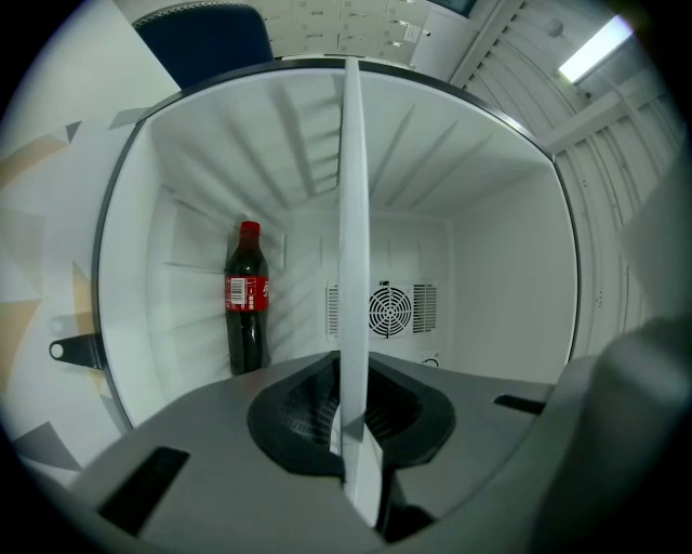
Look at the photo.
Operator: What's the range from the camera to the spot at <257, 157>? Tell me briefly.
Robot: Roughly 12.8 centimeters.
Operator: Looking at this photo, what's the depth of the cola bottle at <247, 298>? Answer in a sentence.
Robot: I'd estimate 18.9 centimeters.
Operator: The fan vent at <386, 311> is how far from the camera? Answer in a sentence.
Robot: That's 25.2 centimeters.
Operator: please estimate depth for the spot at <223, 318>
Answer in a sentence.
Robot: That's 18.8 centimeters.
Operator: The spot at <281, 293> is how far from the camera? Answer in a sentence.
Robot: I'd estimate 24.7 centimeters.
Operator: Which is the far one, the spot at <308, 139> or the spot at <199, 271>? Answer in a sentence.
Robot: The spot at <199, 271> is farther.
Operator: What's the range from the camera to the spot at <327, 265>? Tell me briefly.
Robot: 25.5 centimeters or so.
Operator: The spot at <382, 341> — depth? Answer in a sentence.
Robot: The camera is 25.6 centimeters from the spot at <382, 341>.
